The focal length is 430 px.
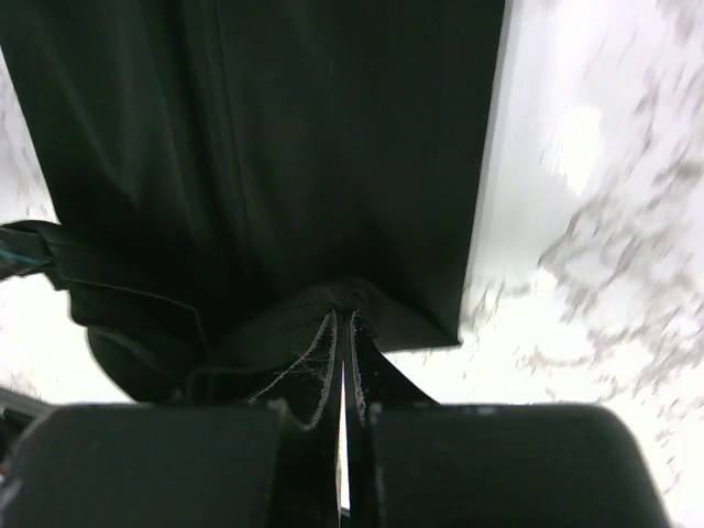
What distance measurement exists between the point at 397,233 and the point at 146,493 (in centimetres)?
15.9

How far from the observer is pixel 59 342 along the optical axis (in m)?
0.309

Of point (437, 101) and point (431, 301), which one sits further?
point (431, 301)

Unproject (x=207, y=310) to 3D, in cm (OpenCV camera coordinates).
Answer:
(-7.7, 2.5, 23.2)

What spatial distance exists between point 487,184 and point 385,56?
0.060m

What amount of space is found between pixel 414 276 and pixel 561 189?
0.067 metres

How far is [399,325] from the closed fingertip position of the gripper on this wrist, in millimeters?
53

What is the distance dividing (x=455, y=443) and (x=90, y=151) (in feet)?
0.807

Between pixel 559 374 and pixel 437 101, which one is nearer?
pixel 437 101

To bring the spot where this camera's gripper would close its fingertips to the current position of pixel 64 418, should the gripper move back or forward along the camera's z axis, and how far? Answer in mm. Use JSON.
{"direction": "back", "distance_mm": 115}

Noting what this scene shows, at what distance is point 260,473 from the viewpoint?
3.1 cm

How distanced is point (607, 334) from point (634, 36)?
0.106 m

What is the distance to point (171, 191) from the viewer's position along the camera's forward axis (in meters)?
0.212

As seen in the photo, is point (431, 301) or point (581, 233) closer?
point (581, 233)

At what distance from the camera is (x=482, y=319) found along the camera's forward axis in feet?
0.609

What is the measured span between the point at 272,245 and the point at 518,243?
11.1 cm

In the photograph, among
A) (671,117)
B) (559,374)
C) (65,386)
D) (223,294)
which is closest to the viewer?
(671,117)

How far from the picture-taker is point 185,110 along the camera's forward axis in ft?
0.628

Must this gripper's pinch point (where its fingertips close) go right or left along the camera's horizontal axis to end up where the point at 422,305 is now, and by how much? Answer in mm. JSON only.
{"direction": "right", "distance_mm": 34}

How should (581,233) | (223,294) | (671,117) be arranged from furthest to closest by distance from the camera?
1. (223,294)
2. (581,233)
3. (671,117)

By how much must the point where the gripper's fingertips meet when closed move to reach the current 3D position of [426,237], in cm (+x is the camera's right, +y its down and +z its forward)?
(3.3, -3.2, 2.9)

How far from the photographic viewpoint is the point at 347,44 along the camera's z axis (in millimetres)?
157

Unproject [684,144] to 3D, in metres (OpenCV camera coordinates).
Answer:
(0.106, -0.038, 0.135)

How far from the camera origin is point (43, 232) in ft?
0.636

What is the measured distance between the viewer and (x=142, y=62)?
0.609 feet

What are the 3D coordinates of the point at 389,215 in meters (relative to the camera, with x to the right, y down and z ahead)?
(0.017, -0.021, 0.180)

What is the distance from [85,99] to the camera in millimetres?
206
